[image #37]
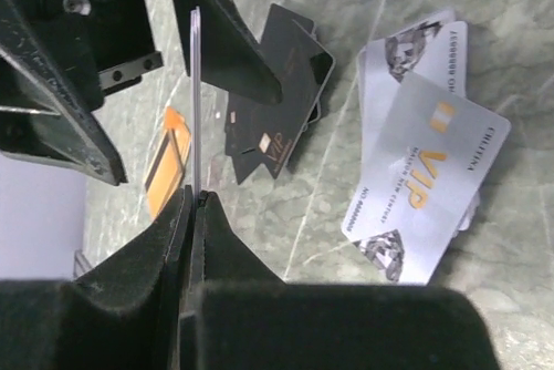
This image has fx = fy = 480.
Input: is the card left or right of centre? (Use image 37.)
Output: right
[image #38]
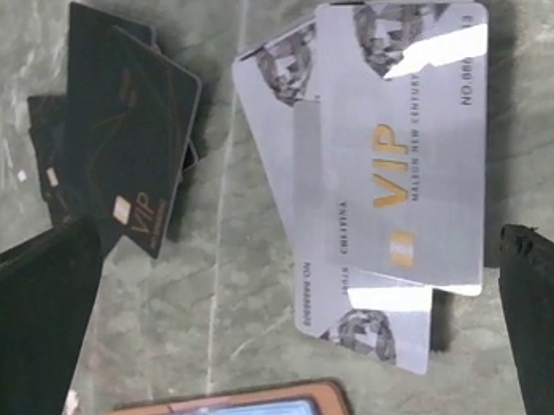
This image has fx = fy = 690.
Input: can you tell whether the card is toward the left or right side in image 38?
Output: right
